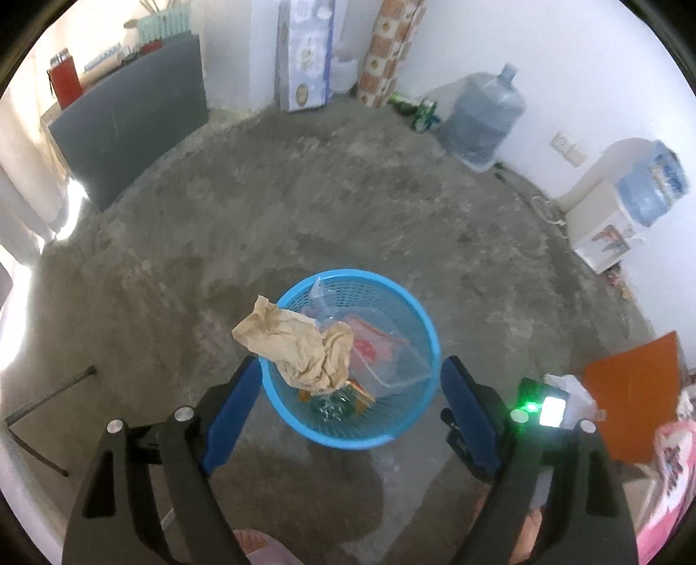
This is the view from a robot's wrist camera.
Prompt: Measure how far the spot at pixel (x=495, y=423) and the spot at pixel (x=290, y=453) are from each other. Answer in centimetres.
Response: 44.7 centimetres.

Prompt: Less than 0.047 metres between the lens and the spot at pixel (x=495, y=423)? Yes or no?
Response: No.

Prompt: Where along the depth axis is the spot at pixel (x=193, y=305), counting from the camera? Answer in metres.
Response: 0.471 metres.

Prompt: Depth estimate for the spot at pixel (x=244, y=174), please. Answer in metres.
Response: 0.613 metres.

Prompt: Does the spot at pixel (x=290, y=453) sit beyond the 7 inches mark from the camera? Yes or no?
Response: Yes.

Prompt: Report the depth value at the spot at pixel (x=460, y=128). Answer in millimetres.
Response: 734 millimetres.

